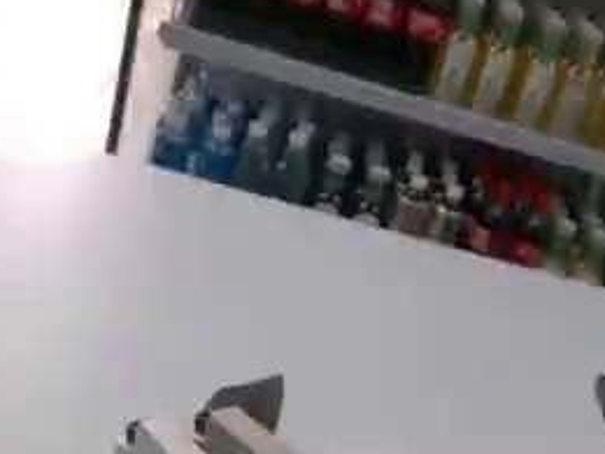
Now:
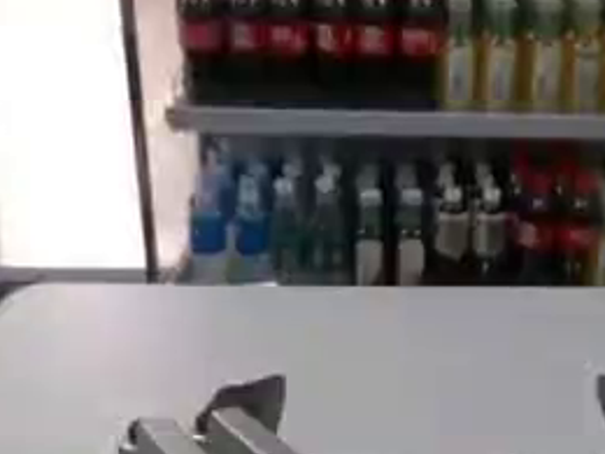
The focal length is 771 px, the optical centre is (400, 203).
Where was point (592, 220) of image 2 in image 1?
[542, 240]
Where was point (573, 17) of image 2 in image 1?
[575, 44]
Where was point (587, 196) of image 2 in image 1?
[543, 218]
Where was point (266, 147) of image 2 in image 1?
[246, 89]
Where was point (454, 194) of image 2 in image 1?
[420, 182]
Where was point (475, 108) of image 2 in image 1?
[462, 105]
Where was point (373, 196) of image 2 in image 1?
[342, 163]
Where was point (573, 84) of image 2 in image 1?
[557, 108]
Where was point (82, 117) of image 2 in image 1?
[61, 13]
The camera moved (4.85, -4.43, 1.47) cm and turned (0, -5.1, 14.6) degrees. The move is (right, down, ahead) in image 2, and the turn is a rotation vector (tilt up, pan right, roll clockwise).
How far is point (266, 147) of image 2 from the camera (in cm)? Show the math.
In image 1: (246, 89)
Lens distortion: small
Corrected for the turn = (246, 89) rotated by (0, 5.1, -14.6) degrees = (292, 124)
Shift in x = 292 - 266 = 26 px
Pixels from centre = 292 - 400 = -108 px
Depth = (focal length × move right - pixels from centre × move ahead) / shift = (771 × 4.85 - (-108) × 1.47) / 26 = (3739.35 - (-158.76)) / 26 = 3898.11 / 26 = 149.9 cm
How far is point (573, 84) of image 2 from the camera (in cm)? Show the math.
In image 1: (557, 108)
Lens distortion: small
Corrected for the turn = (557, 108) rotated by (0, 5.1, -14.6) degrees = (599, 60)
Shift in x = 599 - 573 = 26 px
Pixels from centre = 599 - 400 = 199 px
Depth = (focal length × move right - pixels from centre × move ahead) / shift = (771 × 4.85 - 199 × 1.47) / 26 = (3739.35 - 292.53) / 26 = 3446.82 / 26 = 132.6 cm
